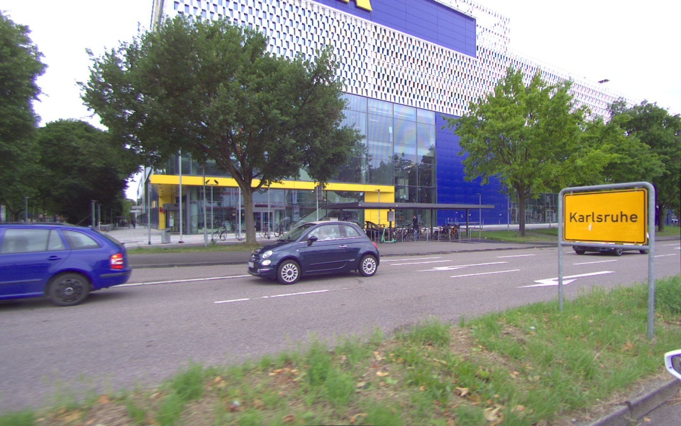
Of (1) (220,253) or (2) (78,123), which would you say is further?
(2) (78,123)

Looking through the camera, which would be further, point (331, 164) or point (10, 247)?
point (331, 164)

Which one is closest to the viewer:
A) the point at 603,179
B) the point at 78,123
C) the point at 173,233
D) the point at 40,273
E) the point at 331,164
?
the point at 40,273

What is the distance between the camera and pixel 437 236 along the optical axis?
26.6 meters

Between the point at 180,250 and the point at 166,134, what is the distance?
5.08m

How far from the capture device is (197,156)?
2184 cm

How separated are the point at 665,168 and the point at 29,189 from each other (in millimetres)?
82651

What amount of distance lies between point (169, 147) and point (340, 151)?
8738 mm

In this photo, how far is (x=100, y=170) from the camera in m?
57.5

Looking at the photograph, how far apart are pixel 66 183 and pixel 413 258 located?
2433 inches

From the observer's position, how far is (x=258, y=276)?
364 inches

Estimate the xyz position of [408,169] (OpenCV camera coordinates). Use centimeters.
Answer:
(1114, -763, 5977)

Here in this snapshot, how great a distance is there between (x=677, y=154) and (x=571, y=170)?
70.4 ft

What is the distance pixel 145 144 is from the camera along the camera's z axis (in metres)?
14.8

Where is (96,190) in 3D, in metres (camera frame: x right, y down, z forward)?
(-42.95, -4.21, 60.82)

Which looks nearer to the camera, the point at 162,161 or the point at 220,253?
the point at 220,253

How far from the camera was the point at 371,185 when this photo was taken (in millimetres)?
41918

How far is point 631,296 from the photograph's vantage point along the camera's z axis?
5402 mm

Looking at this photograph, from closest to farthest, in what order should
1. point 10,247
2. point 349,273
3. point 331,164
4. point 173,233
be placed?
1. point 10,247
2. point 349,273
3. point 331,164
4. point 173,233

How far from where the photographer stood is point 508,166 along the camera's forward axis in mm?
27279

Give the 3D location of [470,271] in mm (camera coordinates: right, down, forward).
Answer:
(3433, 1459, 9430)

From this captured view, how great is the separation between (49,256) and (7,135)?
34.9 metres

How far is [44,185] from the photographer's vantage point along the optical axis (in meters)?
53.7
